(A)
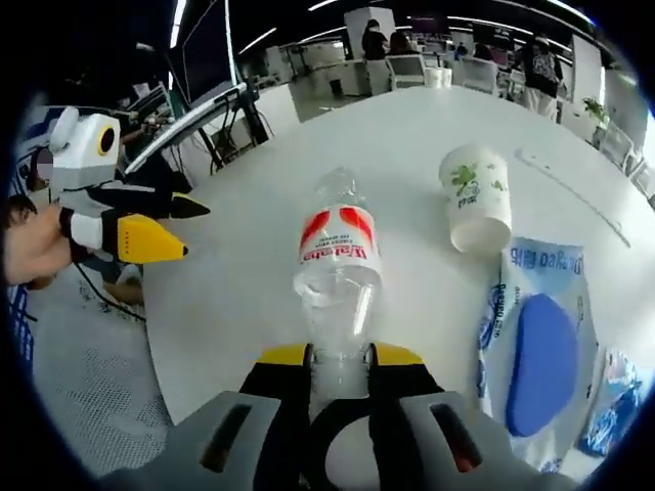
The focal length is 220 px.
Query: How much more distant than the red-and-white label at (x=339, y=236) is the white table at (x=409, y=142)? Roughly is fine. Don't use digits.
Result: eighteen centimetres
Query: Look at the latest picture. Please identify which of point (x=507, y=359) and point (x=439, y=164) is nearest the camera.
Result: point (x=507, y=359)
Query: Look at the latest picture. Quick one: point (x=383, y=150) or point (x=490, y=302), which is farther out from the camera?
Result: point (x=383, y=150)
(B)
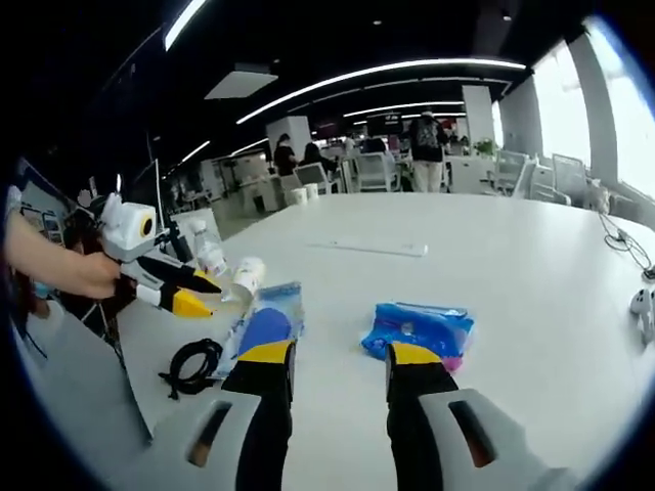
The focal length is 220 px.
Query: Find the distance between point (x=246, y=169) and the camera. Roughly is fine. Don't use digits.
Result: five hundred ten centimetres
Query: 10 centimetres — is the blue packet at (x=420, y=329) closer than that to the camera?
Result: nope
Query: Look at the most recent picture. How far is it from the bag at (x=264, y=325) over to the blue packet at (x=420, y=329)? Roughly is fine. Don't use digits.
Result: twenty-three centimetres
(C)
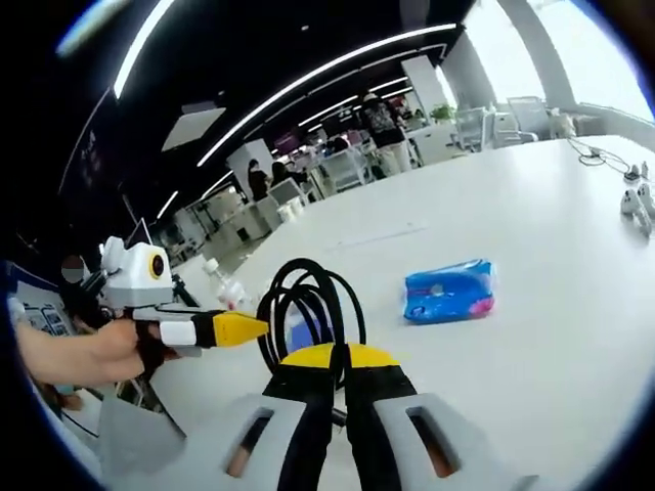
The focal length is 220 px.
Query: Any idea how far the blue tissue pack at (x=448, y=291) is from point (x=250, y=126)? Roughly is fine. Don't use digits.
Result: six hundred three centimetres
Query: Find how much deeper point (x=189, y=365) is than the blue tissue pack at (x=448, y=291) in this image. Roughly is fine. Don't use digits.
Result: twelve centimetres
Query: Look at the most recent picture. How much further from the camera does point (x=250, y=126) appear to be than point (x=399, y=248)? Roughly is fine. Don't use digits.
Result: four hundred twenty-one centimetres
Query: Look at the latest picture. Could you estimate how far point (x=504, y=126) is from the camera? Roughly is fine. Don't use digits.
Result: one hundred eighty centimetres
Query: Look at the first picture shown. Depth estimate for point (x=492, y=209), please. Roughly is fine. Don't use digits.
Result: twelve centimetres
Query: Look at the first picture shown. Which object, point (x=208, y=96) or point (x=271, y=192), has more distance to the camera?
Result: point (x=208, y=96)
